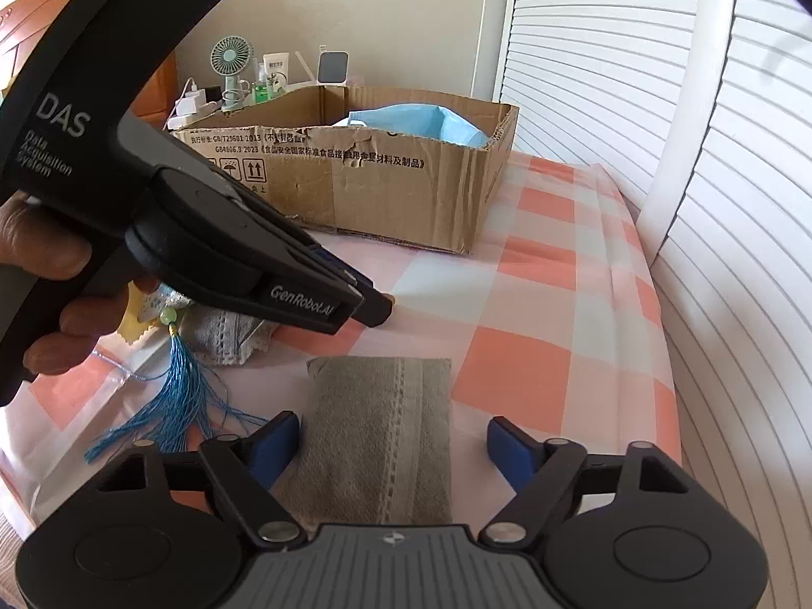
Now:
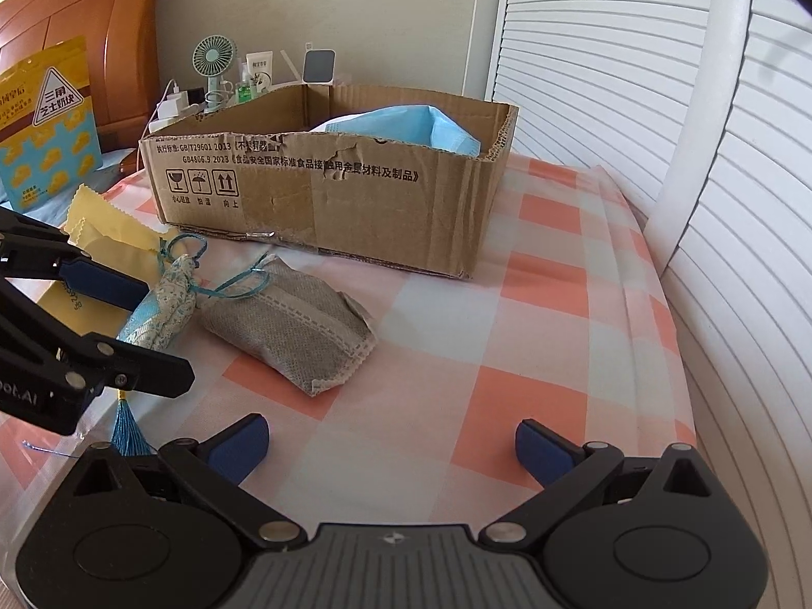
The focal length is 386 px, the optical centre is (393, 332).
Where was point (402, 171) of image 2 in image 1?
[410, 159]
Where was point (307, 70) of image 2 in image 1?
[322, 72]
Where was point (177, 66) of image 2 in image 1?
[194, 65]
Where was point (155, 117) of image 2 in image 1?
[174, 113]
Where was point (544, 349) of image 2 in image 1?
[533, 313]
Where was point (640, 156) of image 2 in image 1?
[635, 153]
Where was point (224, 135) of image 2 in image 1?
[254, 128]
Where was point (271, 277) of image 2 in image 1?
moved
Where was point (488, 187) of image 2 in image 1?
[483, 174]
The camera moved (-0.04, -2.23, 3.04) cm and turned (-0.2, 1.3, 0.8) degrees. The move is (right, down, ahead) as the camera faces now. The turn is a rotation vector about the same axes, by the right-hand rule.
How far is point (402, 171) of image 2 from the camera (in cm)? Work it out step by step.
In image 1: (410, 159)
Lens distortion: too large to triangulate
Estimated depth ~ 18.6 cm
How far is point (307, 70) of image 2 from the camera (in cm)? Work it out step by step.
In image 1: (322, 72)
Lens distortion: too large to triangulate
Estimated depth ~ 64.9 cm
